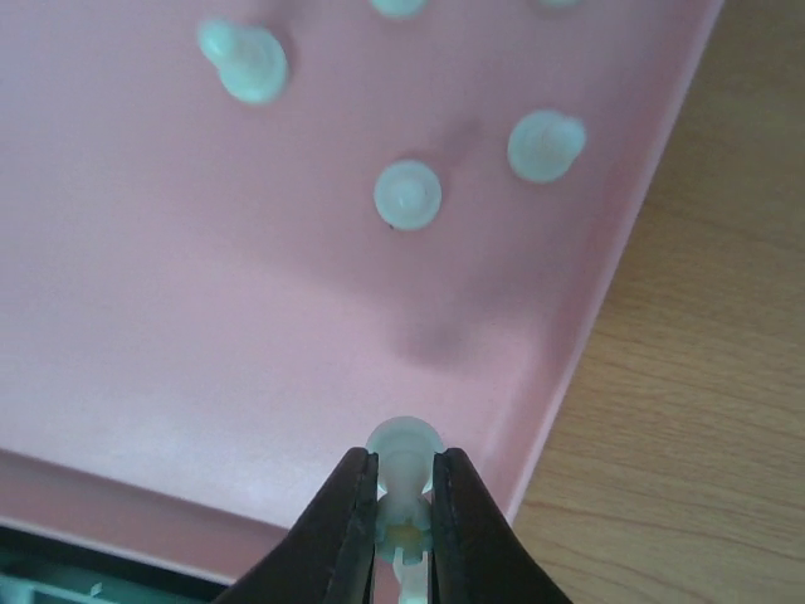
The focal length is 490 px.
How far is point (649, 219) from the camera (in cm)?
12.3
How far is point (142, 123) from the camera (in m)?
0.119
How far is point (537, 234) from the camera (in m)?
0.123
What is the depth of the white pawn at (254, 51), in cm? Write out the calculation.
Physical span ~ 1.5 cm
Opposite edges: (219, 73), (275, 38)
Apparent span = sqrt((275 - 219)**2 + (73 - 38)**2) = 66 px
Depth = focal length * physical span / apparent span = 490 * 1.5 / 66 = 11.1 cm
